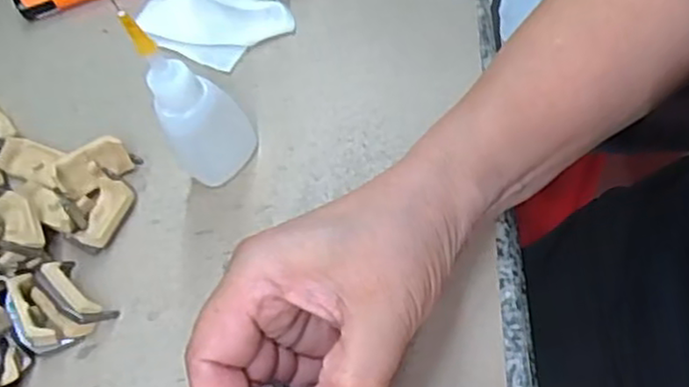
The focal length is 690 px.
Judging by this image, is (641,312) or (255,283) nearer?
(255,283)

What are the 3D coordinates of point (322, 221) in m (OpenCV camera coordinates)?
(-0.005, 0.010, 0.250)

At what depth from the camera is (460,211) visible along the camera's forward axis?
0.864 feet

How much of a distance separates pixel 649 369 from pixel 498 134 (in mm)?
142

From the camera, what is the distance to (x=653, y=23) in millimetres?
282

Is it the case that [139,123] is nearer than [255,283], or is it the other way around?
[255,283]

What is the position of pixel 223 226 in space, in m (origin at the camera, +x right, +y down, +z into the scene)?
(-0.050, 0.016, 0.332)

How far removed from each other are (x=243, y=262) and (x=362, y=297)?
4.2 centimetres

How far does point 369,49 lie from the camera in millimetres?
368

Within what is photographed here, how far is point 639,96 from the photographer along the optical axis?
29.0cm

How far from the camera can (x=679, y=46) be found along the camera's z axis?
0.935 ft

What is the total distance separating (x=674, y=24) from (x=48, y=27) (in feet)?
1.01

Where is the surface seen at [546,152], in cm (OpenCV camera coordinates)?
(8.6, -1.8, 28.6)

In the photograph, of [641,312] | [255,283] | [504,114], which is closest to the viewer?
[255,283]

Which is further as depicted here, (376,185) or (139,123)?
(139,123)

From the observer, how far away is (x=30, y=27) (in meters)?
0.41

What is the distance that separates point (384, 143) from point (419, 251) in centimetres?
10.6

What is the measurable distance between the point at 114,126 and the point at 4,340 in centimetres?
11.1

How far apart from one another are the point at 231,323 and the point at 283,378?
0.04 m

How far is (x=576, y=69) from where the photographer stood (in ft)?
0.92

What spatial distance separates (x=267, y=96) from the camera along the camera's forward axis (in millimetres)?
362

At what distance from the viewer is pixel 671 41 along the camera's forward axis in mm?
283

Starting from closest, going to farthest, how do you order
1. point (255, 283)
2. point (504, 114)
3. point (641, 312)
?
point (255, 283) → point (504, 114) → point (641, 312)
